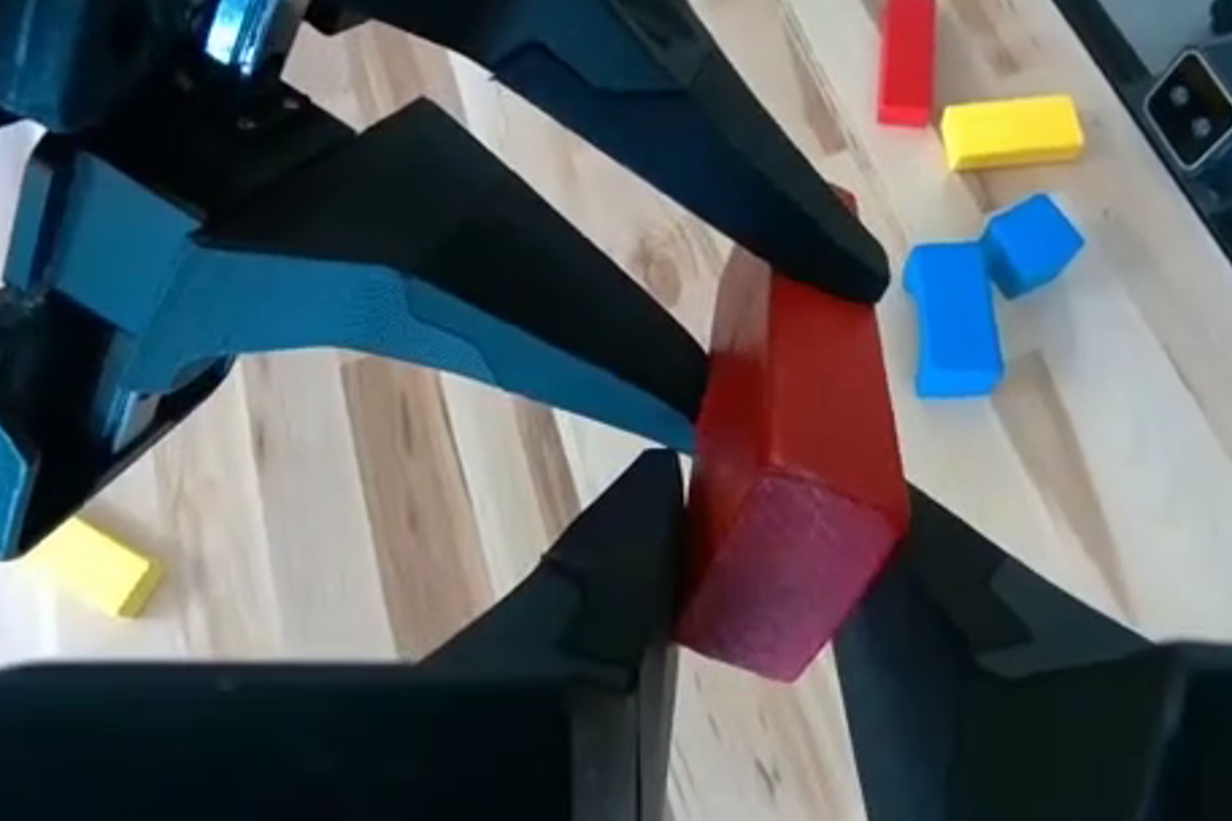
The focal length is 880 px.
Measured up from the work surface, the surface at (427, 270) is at 0.268m.
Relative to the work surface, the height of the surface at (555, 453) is 0.000m.
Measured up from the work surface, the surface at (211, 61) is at 0.285m.
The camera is 0.370m above the work surface.
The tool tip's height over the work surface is 0.262m.
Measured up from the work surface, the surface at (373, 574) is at 0.000m.
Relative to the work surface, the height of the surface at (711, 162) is 0.278m.
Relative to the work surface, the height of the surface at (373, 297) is 0.268m.
